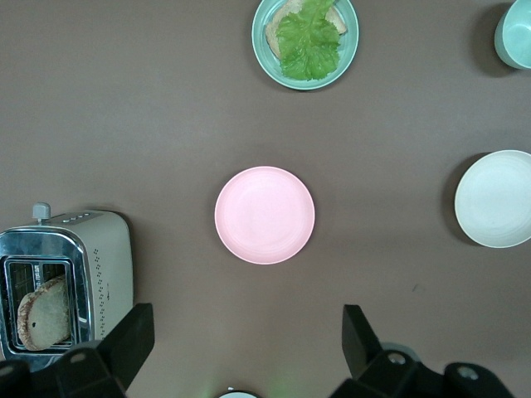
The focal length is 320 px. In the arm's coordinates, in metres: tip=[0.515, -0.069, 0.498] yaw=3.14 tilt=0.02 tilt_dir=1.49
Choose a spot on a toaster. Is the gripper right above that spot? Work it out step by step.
Toaster: at (84, 246)
Where the gripper would land: (263, 207)
Error right in the image ≈ -0.280 m
Error up in the image ≈ -0.036 m
Image right, in the arm's axes = (cos(yaw), sin(yaw)) = (cos(3.14), sin(3.14)) = (-1.000, 0.002)
Image up, in the arm's axes = (-sin(yaw), cos(yaw)) = (-0.002, -1.000)
Move = error right * image right + error up * image up = -0.280 * (-1.000, 0.002) + (-0.036) * (-0.002, -1.000) = (0.280, 0.035) m
New position = tip + move = (0.515, -0.069) + (0.280, 0.035) = (0.795, -0.034) m
Length of the move = sqrt(0.280^2 + 0.035^2) = 0.282 m
Lined up (within 0.02 m)? 0.282 >= 0.02, so no
